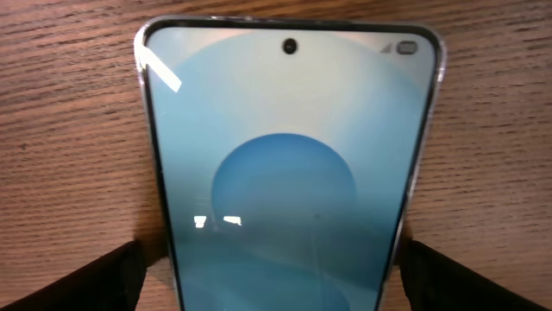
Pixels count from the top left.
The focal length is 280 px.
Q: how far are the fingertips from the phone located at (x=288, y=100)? roughly 2.1 inches
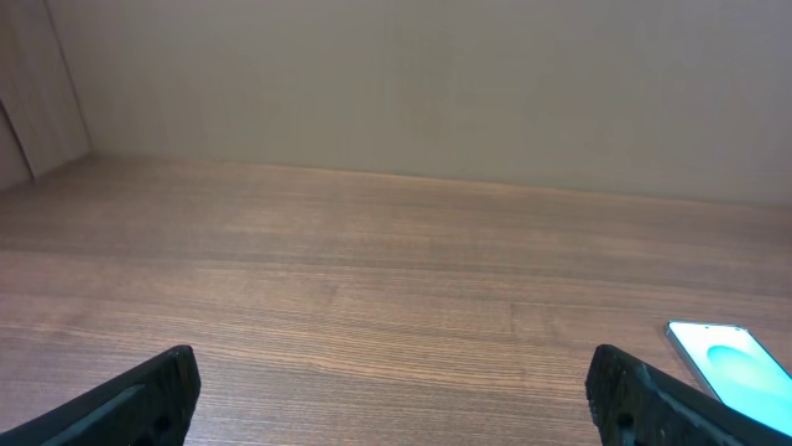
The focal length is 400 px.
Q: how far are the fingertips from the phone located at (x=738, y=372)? roughly 14.0 inches
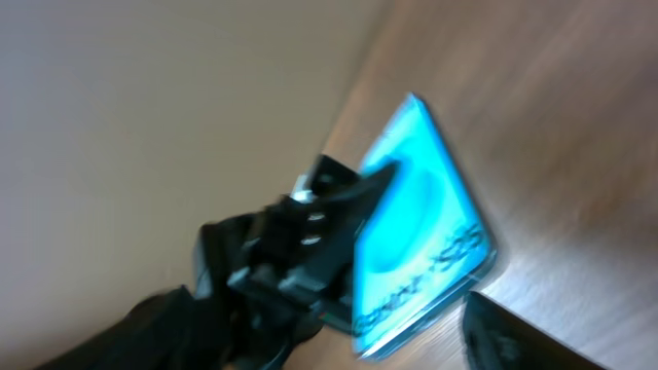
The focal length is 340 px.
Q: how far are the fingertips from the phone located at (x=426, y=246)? roughly 2.9 inches
